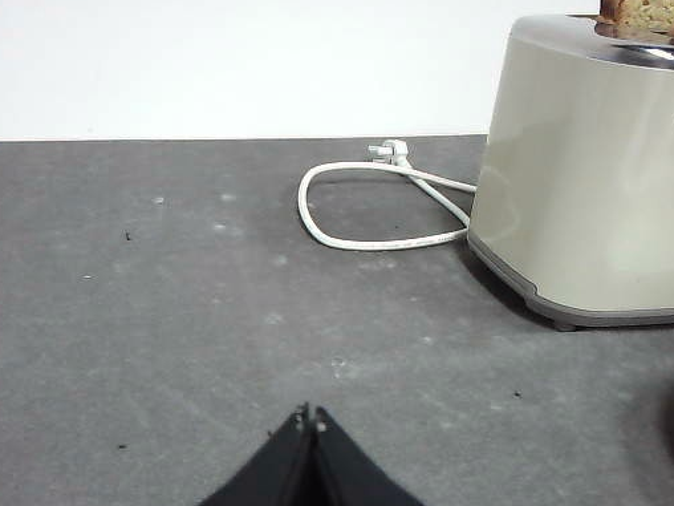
**Question:** Is the toaster left or right of the gripper, and by how much? No need to be exact.
**Answer:** 0.17 m to the right

**Question:** How deep is the toaster relative to the fingertips, in the gripper's pointing direction? No need to be exact.
**Answer:** 0.24 m

